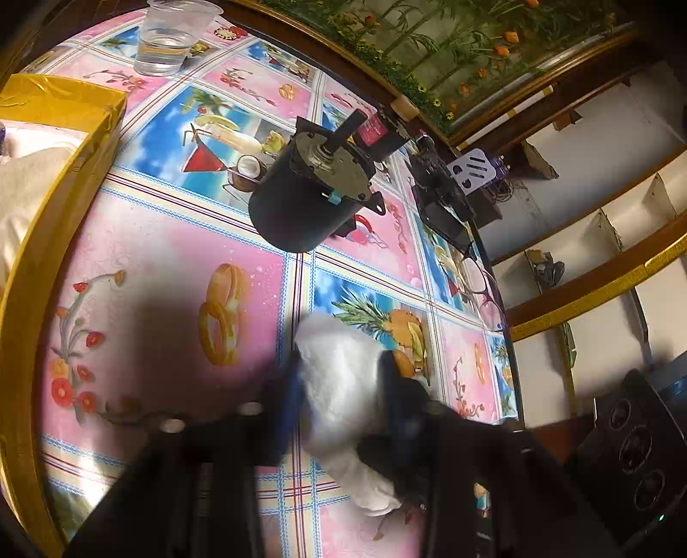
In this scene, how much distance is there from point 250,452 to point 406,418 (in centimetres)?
4.9

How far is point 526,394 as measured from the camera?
3.609 ft

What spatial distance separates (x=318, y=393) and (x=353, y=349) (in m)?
0.025

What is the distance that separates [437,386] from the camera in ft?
0.706

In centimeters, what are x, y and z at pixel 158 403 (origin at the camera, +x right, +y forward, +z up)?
(-7.8, 8.4, -4.9)

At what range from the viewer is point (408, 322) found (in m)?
0.223

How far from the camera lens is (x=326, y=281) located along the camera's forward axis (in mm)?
177

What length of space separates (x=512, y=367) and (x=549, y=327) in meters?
0.985

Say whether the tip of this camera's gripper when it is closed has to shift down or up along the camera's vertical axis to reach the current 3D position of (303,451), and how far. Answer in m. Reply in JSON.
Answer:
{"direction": "down", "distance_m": 0.050}

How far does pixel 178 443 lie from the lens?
0.192 feet

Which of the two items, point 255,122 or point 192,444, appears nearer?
point 192,444

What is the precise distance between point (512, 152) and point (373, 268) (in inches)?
63.04

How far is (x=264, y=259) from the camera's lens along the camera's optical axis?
151 mm

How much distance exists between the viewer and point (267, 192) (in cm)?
13.8

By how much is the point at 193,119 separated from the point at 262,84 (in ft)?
0.453

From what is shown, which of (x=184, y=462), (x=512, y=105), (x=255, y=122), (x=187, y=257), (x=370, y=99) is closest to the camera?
(x=184, y=462)

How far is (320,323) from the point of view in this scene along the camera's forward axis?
12.8 cm

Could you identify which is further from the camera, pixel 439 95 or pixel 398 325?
pixel 439 95

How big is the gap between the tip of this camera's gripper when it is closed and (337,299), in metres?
0.055

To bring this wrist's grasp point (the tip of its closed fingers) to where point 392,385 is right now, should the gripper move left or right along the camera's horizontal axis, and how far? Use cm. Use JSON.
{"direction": "right", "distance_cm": 2.0}

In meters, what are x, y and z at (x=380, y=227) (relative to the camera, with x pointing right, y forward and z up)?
(0.037, 0.253, 0.060)

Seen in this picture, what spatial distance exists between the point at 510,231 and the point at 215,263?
1.768 meters

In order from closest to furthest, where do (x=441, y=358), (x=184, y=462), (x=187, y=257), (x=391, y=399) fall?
(x=184, y=462), (x=391, y=399), (x=187, y=257), (x=441, y=358)

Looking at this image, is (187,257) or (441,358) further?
(441,358)

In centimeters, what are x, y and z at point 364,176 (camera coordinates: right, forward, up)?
(1.4, 15.2, 6.9)

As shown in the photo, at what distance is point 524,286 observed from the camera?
3.864ft

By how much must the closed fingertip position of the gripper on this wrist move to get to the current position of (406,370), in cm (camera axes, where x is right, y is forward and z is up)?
(5.1, 6.8, -3.0)
